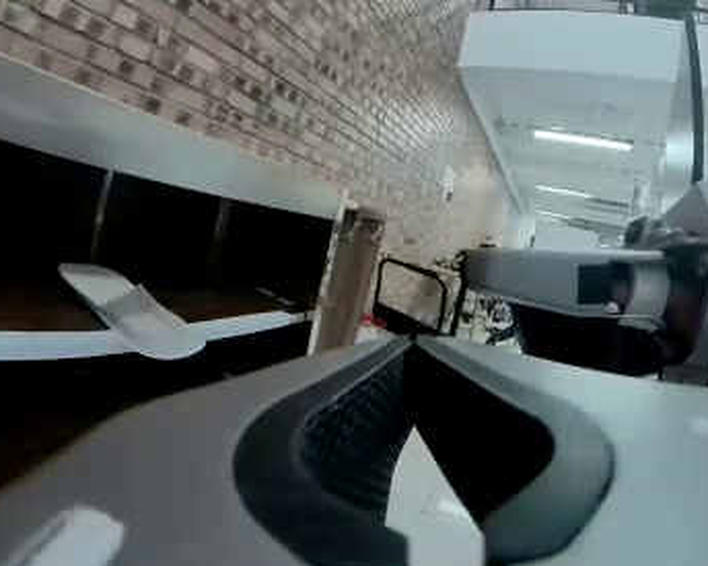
I need the actual distance from pixel (482, 155) to pixel (462, 151), not the on-screen one.
A) 0.97 meters
B) 0.62 meters
A
From the viewpoint of this shot, is pixel (435, 1) under 0.8 meters away?
A) Yes
B) No
B
Distance of pixel (497, 5) from the lens?
A) 2.10 meters
B) 7.96 meters
C) 15.51 meters
D) 4.09 meters
A
Give me the range from the camera to pixel (462, 151).
A) 8.10 meters
B) 4.77 meters
C) 2.81 meters
C
In the actual world, pixel (497, 5) is how far from pixel (482, 229)?
A) 1.52 meters
B) 2.24 meters
C) 1.03 meters
D) 3.30 meters
D
